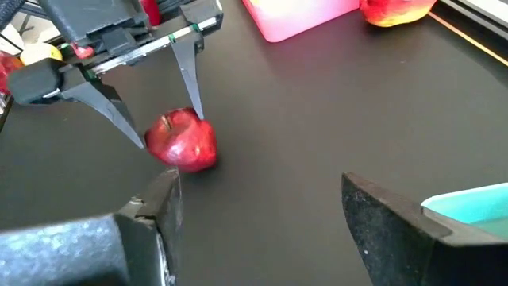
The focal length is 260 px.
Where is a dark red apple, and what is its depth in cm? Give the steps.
Location: (180, 140)
Edge pixels: (158, 119), (211, 166)
Size in pixels = √((211 - 158)² + (166 - 119)²) = 71 px
Real size ≈ 7.3 cm
Depth = focal length · real size / size in pixels = 260 · 7.3 / 71 = 26.7 cm
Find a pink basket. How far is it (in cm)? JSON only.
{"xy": [284, 17], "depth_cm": 36.1}
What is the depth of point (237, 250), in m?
0.24
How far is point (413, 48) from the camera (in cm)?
31.5
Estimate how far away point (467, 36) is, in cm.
30.0
